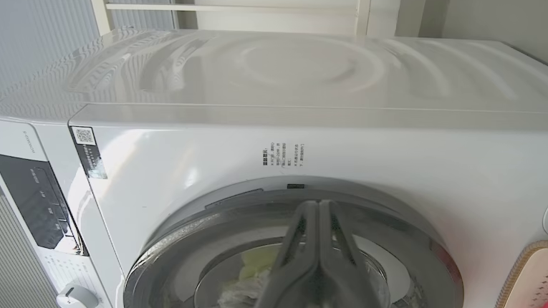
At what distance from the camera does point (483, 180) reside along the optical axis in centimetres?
36.7

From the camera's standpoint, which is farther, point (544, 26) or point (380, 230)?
point (544, 26)

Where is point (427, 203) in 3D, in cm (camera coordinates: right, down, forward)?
(17.5, 5.6, 38.9)

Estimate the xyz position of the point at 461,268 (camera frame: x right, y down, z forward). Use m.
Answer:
(0.251, 0.155, 0.450)

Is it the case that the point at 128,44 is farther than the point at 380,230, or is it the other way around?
the point at 128,44

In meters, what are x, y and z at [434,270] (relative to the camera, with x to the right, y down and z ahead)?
(0.189, 0.138, 0.399)

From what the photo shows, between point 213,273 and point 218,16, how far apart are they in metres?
0.769

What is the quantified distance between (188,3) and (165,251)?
0.801m

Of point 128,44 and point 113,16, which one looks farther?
point 113,16

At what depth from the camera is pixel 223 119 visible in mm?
374

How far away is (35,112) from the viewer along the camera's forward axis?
0.394 m

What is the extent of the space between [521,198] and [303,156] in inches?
10.13

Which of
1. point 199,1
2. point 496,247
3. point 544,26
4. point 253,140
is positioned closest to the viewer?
point 253,140

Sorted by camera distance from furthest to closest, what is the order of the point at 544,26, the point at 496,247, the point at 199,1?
the point at 199,1
the point at 544,26
the point at 496,247

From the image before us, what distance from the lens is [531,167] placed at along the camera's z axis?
0.354 m

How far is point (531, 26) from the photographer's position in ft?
1.844

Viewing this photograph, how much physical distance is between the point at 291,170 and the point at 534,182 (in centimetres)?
27.0

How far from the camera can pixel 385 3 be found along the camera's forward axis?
0.965m

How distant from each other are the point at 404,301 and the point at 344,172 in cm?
22.1

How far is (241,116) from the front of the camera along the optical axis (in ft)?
1.256

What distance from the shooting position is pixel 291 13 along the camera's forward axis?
97.4cm

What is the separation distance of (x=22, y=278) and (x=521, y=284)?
178.3cm

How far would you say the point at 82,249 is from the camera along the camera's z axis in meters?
0.471
